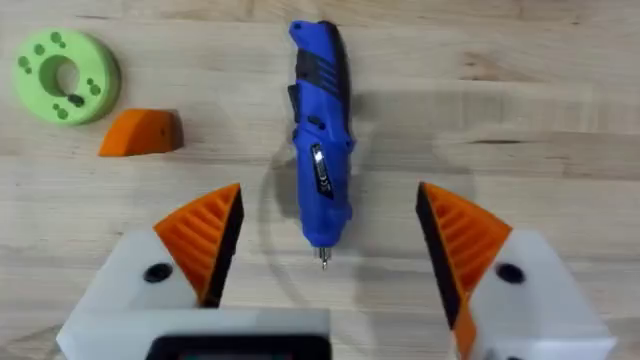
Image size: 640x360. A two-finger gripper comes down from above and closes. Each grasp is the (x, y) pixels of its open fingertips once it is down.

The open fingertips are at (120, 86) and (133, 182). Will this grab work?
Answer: Yes

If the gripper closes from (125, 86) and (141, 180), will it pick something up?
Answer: Yes

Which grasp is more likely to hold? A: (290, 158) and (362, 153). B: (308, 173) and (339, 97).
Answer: A

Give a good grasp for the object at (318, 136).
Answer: [[283, 139], [365, 132]]

